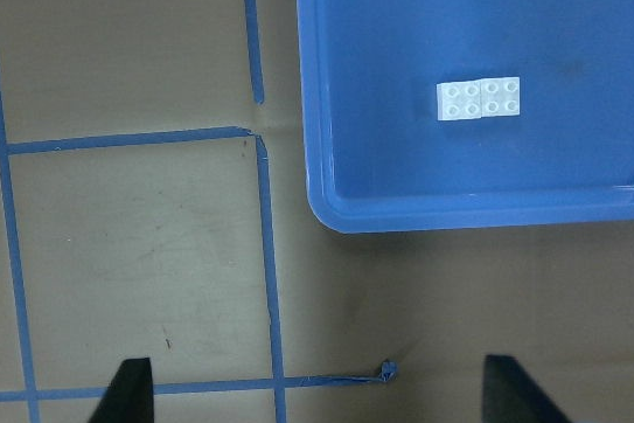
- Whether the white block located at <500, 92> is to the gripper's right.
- yes
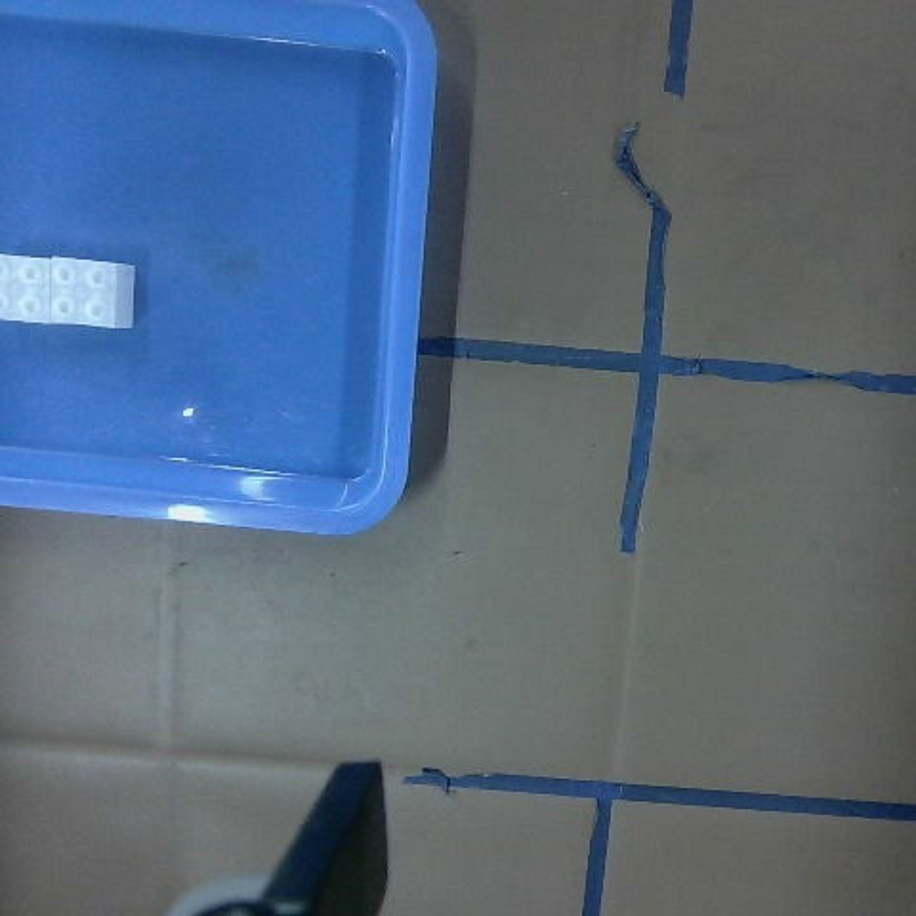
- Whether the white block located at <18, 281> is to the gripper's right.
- no
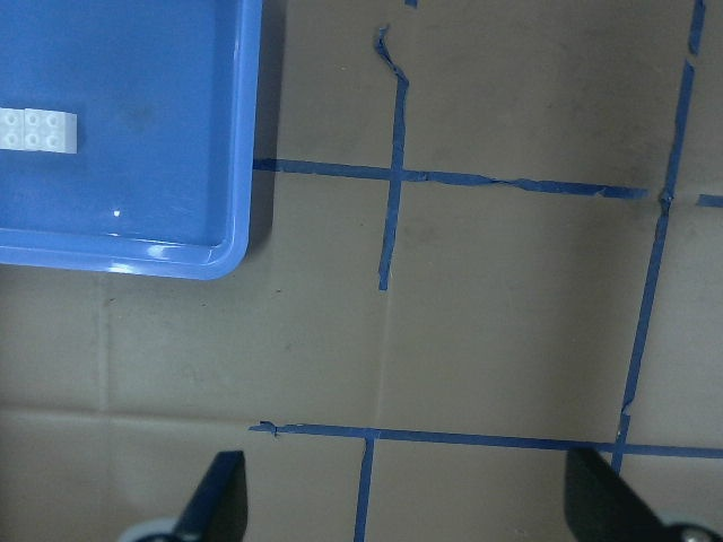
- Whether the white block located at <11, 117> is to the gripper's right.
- no
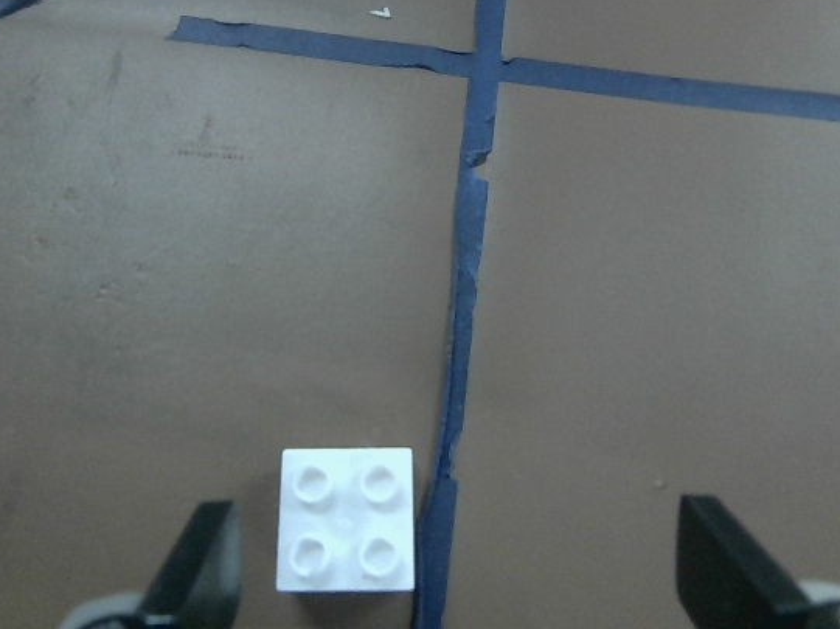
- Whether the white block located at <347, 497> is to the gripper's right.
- no
